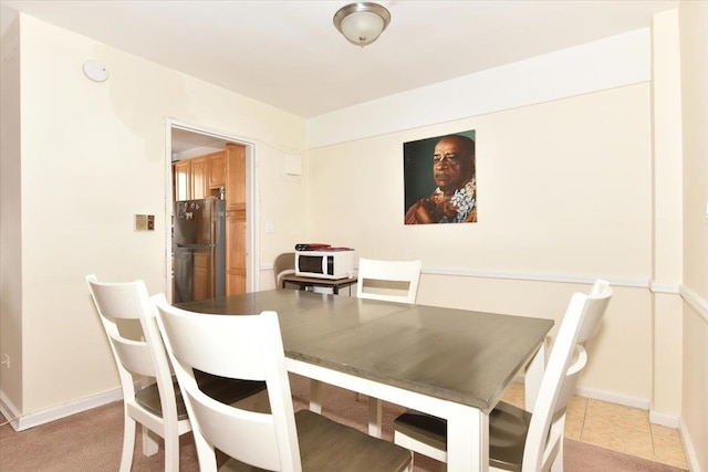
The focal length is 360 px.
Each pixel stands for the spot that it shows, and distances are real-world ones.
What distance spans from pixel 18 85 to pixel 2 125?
43 cm

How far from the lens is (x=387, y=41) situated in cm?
247

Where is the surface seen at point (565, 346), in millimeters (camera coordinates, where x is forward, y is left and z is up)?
(890, -519, -271)

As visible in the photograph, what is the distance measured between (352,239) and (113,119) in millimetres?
2207

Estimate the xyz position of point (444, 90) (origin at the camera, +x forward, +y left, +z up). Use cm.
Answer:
(311, -77, 125)

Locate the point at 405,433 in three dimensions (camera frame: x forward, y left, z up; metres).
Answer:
(1.25, -0.18, -0.68)

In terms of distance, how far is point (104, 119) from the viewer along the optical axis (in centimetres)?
247

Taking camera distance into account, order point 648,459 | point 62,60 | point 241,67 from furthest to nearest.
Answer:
point 241,67 > point 62,60 > point 648,459

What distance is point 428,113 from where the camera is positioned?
3.19m

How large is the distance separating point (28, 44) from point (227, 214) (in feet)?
7.13

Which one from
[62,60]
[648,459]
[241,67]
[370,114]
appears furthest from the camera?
[370,114]

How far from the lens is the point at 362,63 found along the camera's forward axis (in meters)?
2.78

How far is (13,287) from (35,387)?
0.63m

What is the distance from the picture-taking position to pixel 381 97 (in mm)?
3465

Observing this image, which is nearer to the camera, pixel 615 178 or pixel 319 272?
pixel 615 178

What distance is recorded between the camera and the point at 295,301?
1.92 meters

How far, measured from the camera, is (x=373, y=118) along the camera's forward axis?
3529 millimetres

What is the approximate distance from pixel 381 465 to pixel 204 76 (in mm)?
3058

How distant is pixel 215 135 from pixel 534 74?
8.56 feet

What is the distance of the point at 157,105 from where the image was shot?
2.76 meters

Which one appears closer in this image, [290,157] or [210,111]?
[210,111]

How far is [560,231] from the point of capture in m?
2.61
